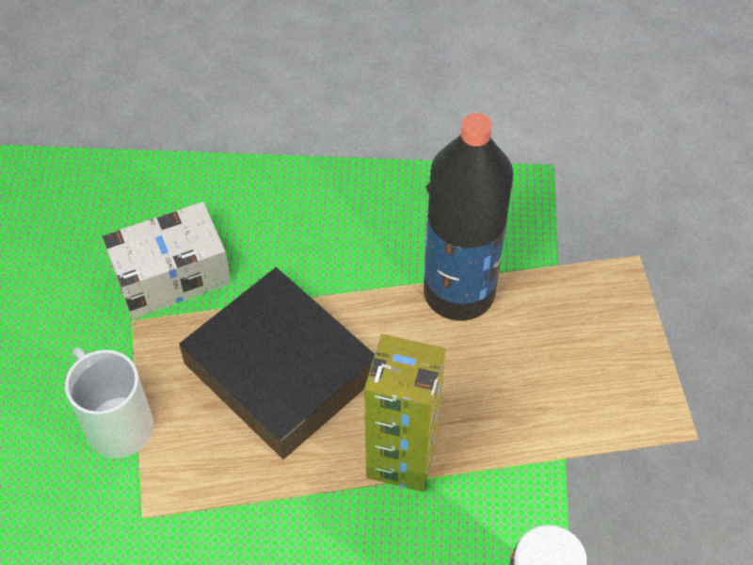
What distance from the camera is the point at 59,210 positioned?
156.8cm

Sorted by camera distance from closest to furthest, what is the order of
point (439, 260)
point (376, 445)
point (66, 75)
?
point (376, 445) < point (439, 260) < point (66, 75)

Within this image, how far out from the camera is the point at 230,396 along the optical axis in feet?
4.53

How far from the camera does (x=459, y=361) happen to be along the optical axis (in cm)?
144.7

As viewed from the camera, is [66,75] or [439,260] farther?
[66,75]

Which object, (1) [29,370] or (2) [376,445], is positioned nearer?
(2) [376,445]

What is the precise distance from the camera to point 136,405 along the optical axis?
4.326 feet

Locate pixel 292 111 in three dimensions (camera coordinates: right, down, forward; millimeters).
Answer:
(-179, -363, 2623)

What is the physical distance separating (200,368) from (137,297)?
0.12 m

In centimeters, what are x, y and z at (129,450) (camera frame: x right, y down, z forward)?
(-27.5, 18.7, 137.2)

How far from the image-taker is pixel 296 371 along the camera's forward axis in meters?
1.38

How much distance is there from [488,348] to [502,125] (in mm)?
1224

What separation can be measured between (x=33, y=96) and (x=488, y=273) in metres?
1.56

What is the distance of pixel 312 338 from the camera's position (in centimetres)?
140.6

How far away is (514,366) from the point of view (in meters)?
1.44

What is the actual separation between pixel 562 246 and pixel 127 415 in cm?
130.5

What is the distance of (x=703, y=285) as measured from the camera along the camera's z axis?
2.39m
